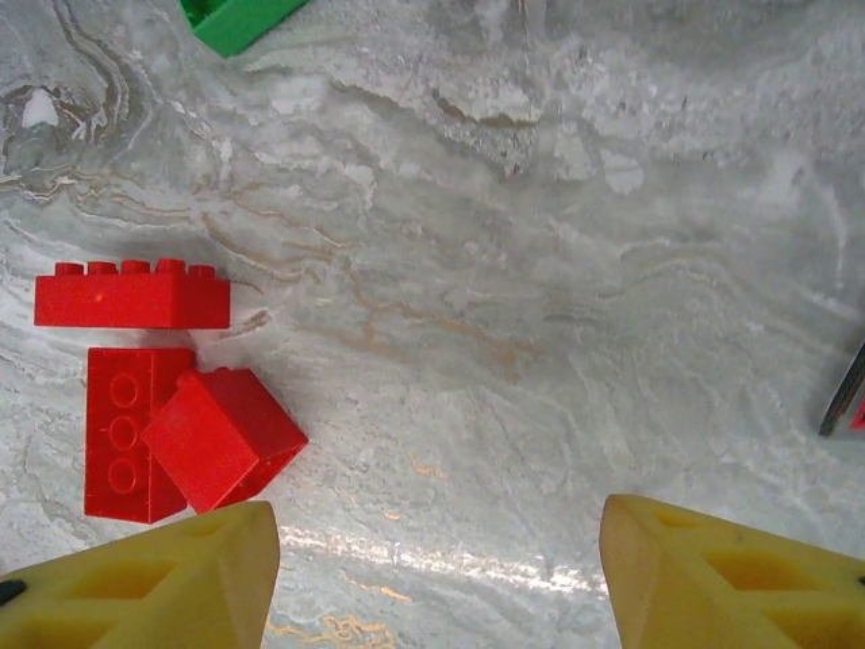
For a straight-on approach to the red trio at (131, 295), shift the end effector 10.7 cm left and 0.3 cm up.
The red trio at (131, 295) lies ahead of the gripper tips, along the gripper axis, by 10.2 cm.
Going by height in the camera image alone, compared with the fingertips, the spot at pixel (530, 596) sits lower.
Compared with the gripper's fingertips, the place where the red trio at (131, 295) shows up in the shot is higher.
